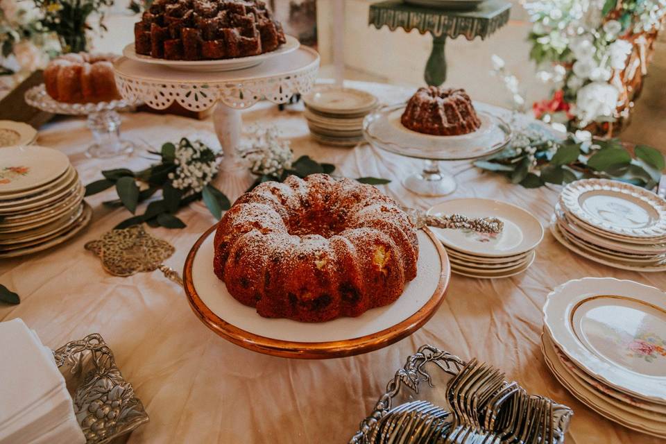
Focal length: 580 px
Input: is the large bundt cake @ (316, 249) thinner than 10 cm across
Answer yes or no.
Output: No.
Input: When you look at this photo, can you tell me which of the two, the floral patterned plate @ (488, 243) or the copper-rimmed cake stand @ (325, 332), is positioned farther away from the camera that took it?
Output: floral patterned plate
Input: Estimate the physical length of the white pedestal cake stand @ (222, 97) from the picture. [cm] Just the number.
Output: 29.6
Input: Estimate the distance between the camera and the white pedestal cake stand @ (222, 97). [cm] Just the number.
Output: 89.5
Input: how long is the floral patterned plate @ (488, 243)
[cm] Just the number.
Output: 17.8
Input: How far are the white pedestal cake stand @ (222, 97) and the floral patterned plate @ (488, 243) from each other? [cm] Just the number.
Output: 46.4
